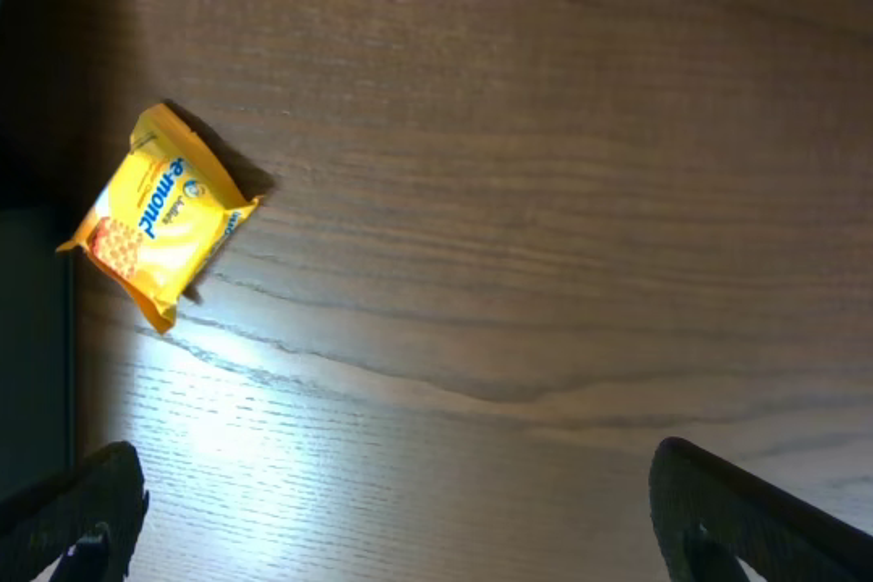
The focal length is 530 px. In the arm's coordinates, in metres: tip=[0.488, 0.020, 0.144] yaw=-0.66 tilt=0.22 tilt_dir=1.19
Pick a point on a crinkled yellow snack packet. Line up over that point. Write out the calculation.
Crinkled yellow snack packet: pixel (172, 207)
Where the gripper would land: (410, 293)
Error right in the picture ≈ -0.099 m
Error up in the picture ≈ 0.040 m
Picture right, in the arm's axes = (cos(yaw), sin(yaw)) = (cos(-0.66), sin(-0.66)) = (0.790, -0.613)
Picture up, in the arm's axes = (-sin(yaw), cos(yaw)) = (0.613, 0.790)
Move = error right × picture right + error up × picture up = -0.099 × (0.790, -0.613) + 0.040 × (0.613, 0.790) = (-0.054, 0.092) m
New position = tip + move = (0.488, 0.020) + (-0.054, 0.092) = (0.434, 0.112) m
Distance to move = √((-0.054)² + 0.092²) = 0.107 m
Already lined up (within 0.02 m)? 0.107 ≥ 0.02, so no
